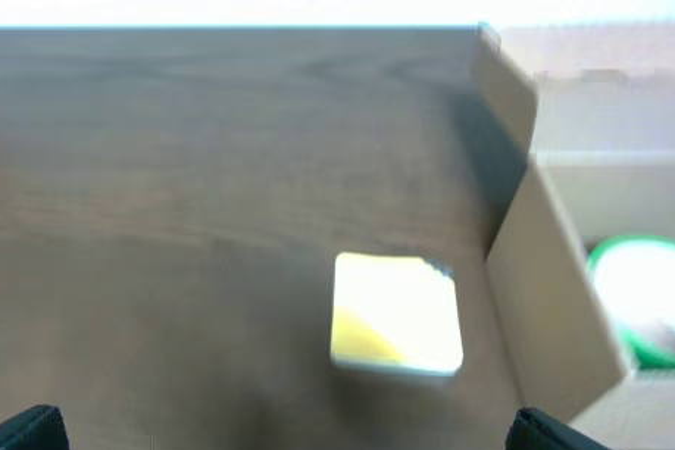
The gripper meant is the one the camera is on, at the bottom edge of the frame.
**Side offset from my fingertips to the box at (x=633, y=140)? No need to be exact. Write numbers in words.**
twenty-one centimetres to the right

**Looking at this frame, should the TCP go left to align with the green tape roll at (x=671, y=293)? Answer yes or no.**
no

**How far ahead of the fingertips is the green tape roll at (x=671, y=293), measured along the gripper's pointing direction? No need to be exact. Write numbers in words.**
nineteen centimetres

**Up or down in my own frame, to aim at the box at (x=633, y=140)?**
up

